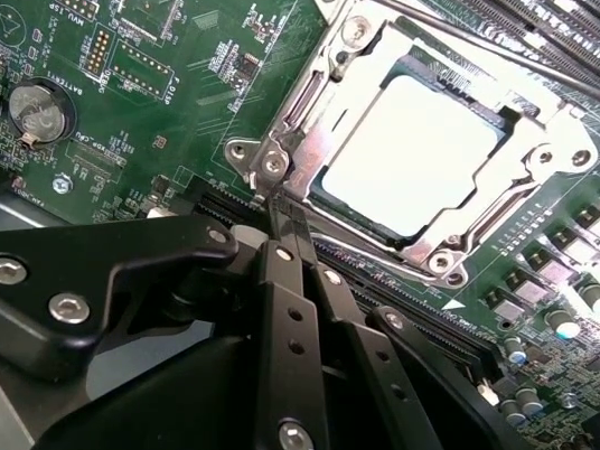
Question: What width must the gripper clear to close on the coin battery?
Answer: 0.9in

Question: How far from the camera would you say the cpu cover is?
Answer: 5.2in

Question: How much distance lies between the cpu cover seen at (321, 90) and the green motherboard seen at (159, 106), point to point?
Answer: 2.1in

